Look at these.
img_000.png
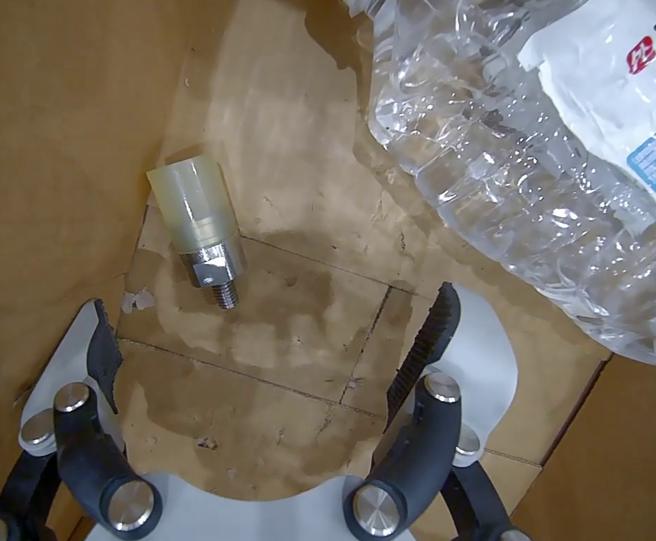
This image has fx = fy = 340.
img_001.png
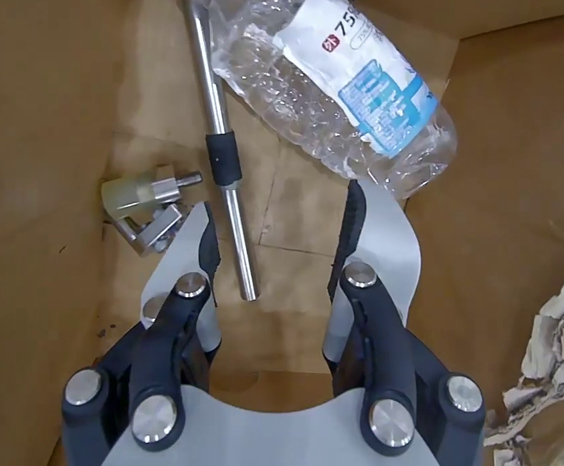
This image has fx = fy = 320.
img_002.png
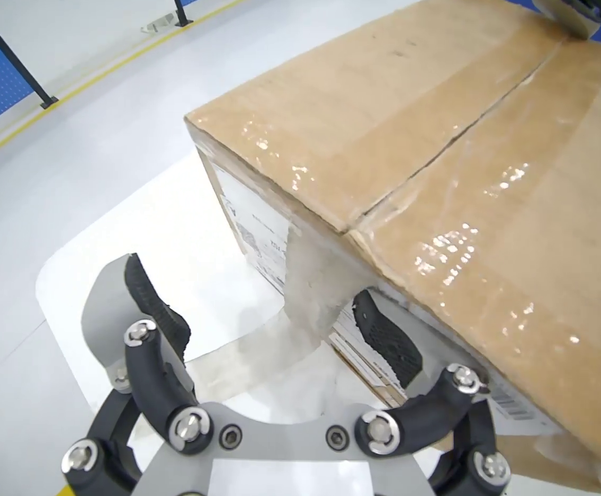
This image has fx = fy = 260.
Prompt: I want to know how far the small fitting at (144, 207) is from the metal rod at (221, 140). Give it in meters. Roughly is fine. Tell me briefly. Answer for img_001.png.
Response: roughly 0.06 m

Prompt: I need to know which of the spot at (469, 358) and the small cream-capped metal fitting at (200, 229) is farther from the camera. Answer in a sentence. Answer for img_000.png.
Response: The small cream-capped metal fitting at (200, 229) lies farther out.

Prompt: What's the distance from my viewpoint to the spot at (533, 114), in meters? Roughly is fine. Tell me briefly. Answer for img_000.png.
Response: Somewhere near 0.10 m.

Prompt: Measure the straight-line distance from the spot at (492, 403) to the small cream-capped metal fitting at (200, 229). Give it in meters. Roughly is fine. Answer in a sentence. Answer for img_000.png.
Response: I get 0.10 m.

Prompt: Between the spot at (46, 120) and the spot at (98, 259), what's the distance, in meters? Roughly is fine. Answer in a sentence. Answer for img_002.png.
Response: I get 2.36 m.

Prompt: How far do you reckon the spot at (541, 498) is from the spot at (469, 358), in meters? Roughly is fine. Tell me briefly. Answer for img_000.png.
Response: About 0.14 m apart.

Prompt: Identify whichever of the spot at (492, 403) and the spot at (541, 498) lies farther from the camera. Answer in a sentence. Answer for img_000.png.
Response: The spot at (541, 498) is the farther one.

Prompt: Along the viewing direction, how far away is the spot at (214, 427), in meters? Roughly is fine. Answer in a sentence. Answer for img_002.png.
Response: Its depth is about 0.06 m.

